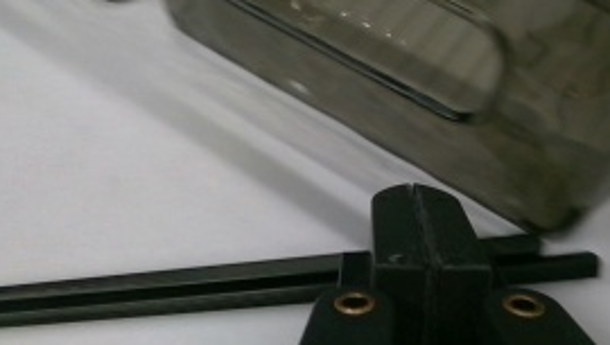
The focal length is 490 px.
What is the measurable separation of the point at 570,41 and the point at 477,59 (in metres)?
0.082

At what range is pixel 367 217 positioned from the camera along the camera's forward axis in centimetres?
13.6

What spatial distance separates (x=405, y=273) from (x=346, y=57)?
0.232 ft

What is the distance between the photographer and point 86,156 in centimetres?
15.6

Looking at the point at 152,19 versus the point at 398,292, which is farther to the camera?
the point at 152,19

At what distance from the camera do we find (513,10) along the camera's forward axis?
0.269ft

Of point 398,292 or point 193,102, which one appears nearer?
point 398,292

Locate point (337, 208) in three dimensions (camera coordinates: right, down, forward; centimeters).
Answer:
(1.0, 1.0, 13.8)

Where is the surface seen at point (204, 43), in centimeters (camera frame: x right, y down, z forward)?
(-3.3, -4.3, 17.2)

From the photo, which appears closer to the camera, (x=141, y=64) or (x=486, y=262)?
(x=486, y=262)

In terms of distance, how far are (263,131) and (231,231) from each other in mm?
34

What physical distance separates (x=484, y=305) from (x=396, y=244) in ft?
0.054

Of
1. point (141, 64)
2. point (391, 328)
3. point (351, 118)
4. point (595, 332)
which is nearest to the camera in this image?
point (391, 328)

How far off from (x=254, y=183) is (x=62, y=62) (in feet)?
0.278

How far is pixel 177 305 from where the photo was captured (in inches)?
5.10

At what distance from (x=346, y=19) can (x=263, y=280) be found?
9.6 cm

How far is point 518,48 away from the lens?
0.087 meters

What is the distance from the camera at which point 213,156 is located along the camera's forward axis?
15.1cm

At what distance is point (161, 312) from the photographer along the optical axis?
0.130 m

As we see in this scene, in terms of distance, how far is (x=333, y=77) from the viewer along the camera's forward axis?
0.441ft

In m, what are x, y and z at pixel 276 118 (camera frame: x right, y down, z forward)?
(-0.008, -0.017, 0.156)

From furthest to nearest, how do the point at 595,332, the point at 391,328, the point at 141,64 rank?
the point at 141,64, the point at 595,332, the point at 391,328

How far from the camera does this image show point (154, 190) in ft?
0.484
